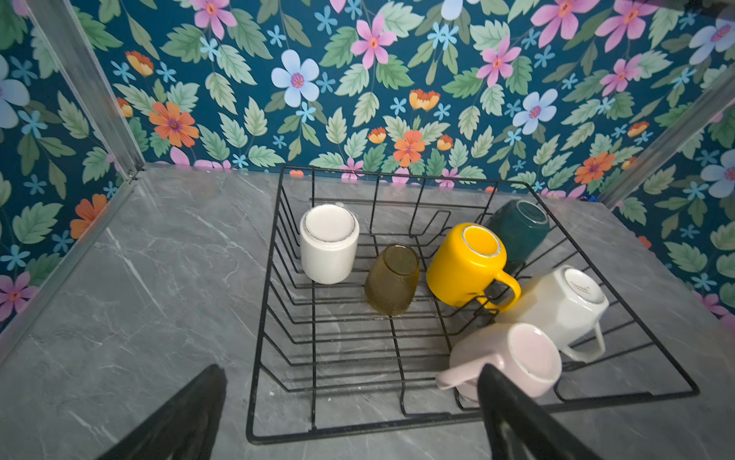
**If objects were handed over in order from the top of the image to the bottom, which of the glossy yellow mug at (466, 263) or the pale pink mug at (513, 358) would be handed over first?**
the glossy yellow mug

**Suppose someone insists the pale pink mug at (513, 358) is not closer to the camera than the dark green mug at (516, 227). Are they right or wrong?**
wrong

**If a sideways scanning beam hits the matte cream mug at (327, 242) after the dark green mug at (516, 227), is it travelling toward the right or left?**
left

**From the camera's view, which side of the gripper, right or left, is the same side the glossy yellow mug at (466, 263) is on?**
right

**For a vector drawn from the matte cream mug at (327, 242) to the dark green mug at (516, 227) in image coordinates, does its horizontal component point right or left?**
right

**After mirroring the image left-to-right, on which side of the gripper, left or right, would the glossy yellow mug at (466, 263) sit?**
left

